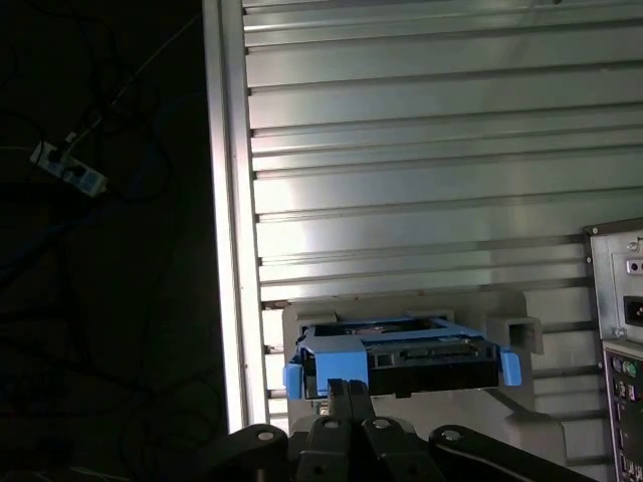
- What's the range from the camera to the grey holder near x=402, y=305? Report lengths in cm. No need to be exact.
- Estimated at 36 cm.
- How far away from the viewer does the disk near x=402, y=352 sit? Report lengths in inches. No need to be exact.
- It's about 8 in away.
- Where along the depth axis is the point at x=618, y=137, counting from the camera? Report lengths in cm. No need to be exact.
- The point at x=618, y=137 sits about 37 cm away.
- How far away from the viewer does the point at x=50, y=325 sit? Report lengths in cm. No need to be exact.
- 118 cm, roughly.
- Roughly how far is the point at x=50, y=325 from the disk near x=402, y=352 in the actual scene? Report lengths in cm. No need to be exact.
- Approximately 131 cm.
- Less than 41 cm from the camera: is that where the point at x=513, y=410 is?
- yes
